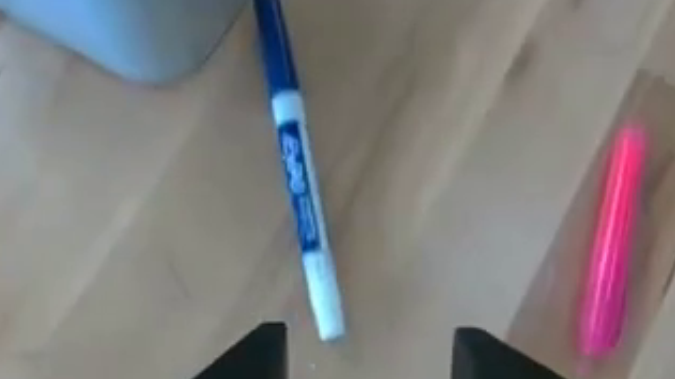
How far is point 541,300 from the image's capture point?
0.244 metres

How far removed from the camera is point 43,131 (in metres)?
0.255

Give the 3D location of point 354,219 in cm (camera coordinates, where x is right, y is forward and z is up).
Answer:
(0.6, 25.1, -1.1)

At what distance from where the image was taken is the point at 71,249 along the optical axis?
24.1 cm

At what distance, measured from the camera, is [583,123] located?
10.55 inches

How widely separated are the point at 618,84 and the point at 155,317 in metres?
0.195

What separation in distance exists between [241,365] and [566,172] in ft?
0.663

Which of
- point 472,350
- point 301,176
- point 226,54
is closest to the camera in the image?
point 472,350

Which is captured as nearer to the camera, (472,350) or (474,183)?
(472,350)

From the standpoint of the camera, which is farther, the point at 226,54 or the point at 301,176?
the point at 226,54

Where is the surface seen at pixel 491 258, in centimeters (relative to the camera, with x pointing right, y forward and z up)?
(5.5, 24.8, -2.5)

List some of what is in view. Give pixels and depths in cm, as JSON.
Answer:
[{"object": "blue cap", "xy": [277, 43], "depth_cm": 26.2}]

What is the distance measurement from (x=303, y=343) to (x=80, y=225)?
90mm

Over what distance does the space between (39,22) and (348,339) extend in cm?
15.8

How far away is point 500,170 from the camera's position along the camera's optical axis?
26.0 centimetres

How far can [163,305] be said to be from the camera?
9.31 inches

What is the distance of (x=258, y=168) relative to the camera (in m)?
0.255

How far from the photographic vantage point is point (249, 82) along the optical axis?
0.874ft
